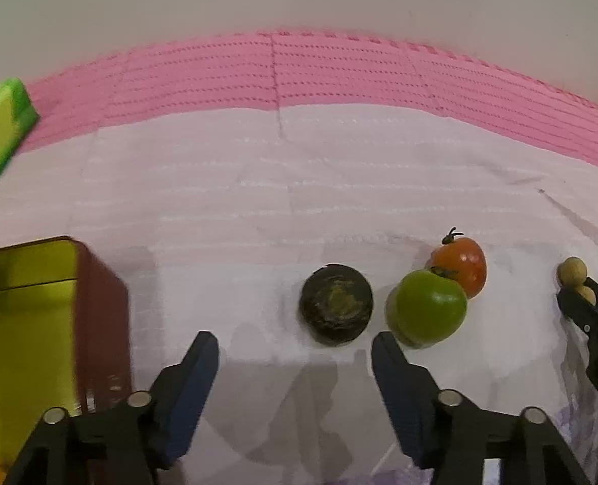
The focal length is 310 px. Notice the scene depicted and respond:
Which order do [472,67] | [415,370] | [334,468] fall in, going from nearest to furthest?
1. [415,370]
2. [334,468]
3. [472,67]

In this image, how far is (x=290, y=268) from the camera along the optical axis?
16.4 cm

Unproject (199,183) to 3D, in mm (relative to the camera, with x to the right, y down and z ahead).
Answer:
(-63, -38, 187)

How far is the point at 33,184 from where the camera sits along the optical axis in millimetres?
185

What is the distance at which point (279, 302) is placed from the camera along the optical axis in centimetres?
15.4

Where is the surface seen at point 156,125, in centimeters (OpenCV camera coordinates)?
(-11.0, -9.3, 21.3)

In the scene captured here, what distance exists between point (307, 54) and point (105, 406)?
32.0cm

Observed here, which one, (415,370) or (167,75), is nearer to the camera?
(415,370)

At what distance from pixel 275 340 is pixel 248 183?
9.7cm

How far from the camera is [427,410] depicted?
7.0cm

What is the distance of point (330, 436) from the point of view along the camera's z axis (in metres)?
0.12

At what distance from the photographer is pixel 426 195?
0.631ft

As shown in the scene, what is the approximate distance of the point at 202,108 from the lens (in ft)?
0.73

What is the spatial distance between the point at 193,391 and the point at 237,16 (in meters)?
0.34

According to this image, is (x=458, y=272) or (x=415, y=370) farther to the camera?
(x=458, y=272)

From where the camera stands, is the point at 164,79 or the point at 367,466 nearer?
the point at 367,466

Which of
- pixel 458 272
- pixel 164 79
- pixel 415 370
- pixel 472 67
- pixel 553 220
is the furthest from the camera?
pixel 472 67

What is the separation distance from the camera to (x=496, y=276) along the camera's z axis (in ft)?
0.55

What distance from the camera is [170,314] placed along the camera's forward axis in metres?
0.15

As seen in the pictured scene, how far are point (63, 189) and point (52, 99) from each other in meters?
0.17

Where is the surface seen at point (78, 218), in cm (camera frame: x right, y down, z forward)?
(-14.8, -1.8, 17.1)

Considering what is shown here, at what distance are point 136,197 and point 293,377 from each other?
0.474 feet

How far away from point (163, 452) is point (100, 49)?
1.314ft
